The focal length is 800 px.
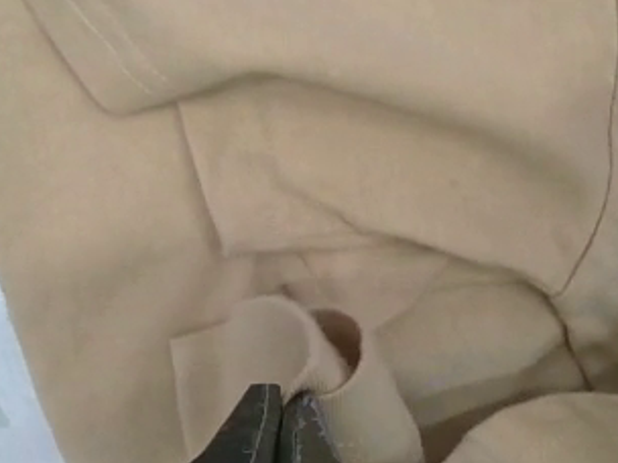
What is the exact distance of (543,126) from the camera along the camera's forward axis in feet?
0.705

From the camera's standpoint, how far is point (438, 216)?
217 millimetres

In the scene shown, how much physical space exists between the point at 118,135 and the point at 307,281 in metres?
0.066

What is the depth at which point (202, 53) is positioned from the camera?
0.202 metres

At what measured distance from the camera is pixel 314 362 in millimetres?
185

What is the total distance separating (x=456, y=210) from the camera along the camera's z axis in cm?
21.8

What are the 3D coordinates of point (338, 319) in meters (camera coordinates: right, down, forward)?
(0.008, 0.023, 0.204)

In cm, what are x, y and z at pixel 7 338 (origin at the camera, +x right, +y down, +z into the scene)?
(-8.4, 3.0, 22.1)

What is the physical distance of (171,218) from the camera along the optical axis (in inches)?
8.81

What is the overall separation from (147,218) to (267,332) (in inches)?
1.99

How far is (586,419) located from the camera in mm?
217

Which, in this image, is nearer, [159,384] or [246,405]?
[246,405]

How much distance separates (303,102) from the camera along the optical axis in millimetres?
218

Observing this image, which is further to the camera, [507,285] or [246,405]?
[507,285]

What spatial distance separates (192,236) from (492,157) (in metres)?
0.086

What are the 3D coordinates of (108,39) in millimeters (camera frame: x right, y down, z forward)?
(-51, -49, 207)

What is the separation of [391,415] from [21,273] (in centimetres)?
10.9

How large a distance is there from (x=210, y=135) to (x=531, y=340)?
4.23 inches

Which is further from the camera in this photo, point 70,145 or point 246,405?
point 70,145

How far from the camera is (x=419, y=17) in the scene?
21.5 cm

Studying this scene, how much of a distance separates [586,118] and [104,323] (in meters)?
0.145
